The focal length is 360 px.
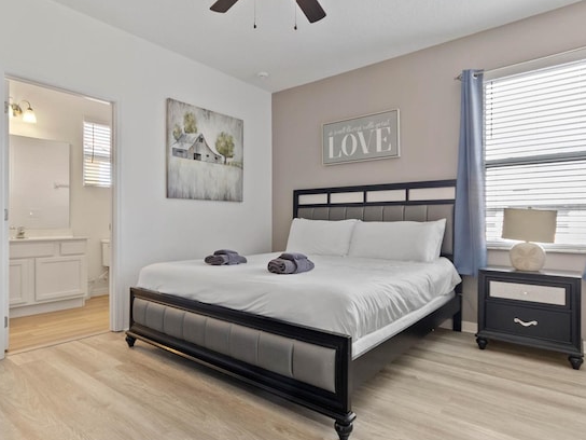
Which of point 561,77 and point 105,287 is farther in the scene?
point 105,287

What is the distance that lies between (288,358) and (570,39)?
3.38m

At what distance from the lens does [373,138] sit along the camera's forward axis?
13.4 feet

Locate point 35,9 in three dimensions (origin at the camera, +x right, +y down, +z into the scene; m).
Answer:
(-2.05, -1.68, 2.88)

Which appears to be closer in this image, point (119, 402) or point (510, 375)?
point (119, 402)

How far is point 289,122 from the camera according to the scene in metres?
4.92

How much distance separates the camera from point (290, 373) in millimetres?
1929

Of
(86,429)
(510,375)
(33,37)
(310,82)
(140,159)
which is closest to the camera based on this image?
(86,429)

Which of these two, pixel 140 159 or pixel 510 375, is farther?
pixel 140 159

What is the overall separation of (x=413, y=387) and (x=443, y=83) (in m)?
2.88

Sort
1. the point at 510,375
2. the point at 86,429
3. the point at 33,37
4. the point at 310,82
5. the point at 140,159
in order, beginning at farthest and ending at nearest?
the point at 310,82
the point at 140,159
the point at 33,37
the point at 510,375
the point at 86,429

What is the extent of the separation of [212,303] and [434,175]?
8.40 feet

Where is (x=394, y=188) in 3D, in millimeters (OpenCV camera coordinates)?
(1112, -347, 3905)

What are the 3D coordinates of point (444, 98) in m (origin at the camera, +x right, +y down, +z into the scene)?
(1.52, -1.22, 3.59)

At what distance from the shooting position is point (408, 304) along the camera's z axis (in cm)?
236

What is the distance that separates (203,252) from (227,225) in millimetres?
493

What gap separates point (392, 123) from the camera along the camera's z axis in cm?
393

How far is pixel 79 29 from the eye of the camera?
3134 millimetres

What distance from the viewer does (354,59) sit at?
13.1 ft

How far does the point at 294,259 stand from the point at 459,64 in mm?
2627

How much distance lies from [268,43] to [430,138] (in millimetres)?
1913

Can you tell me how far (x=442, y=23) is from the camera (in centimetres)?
322

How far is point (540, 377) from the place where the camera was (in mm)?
2392
